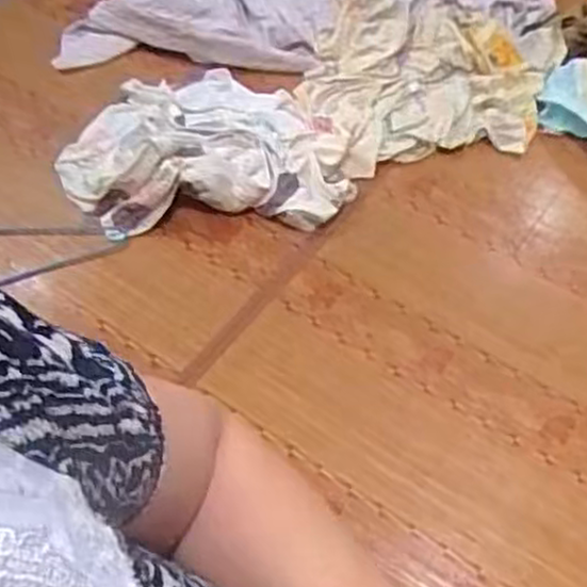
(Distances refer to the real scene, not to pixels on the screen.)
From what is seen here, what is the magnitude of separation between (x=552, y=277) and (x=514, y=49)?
0.50 meters

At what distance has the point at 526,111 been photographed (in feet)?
4.71

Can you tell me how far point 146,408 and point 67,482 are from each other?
6.7 cm

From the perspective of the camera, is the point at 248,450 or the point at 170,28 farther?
the point at 170,28

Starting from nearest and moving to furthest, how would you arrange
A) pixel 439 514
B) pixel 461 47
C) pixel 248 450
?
pixel 248 450 → pixel 439 514 → pixel 461 47

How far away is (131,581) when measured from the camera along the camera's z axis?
261mm

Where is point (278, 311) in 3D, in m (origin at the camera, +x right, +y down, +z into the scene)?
(-0.022, 0.028, 1.194)

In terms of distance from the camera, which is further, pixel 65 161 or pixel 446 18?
pixel 446 18

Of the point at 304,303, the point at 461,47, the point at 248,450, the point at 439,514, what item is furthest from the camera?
the point at 461,47

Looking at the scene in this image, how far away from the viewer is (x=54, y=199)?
4.283 feet

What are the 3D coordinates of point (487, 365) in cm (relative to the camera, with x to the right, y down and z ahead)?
(28.4, 10.6, 114.7)

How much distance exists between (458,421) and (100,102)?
80.6 cm

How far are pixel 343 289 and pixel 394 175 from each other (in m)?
0.26

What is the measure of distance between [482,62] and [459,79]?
0.191ft

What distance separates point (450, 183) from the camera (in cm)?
134.9

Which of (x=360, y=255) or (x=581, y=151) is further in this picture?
(x=581, y=151)

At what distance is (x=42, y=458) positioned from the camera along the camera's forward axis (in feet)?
0.86

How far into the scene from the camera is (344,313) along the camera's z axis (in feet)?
3.92

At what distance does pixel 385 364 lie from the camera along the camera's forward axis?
113.5 centimetres

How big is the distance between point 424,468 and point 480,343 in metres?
0.22

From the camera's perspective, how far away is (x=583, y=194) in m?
1.35

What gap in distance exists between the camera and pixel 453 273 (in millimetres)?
1243

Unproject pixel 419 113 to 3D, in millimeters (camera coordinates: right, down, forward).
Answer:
(222, -316, 1420)
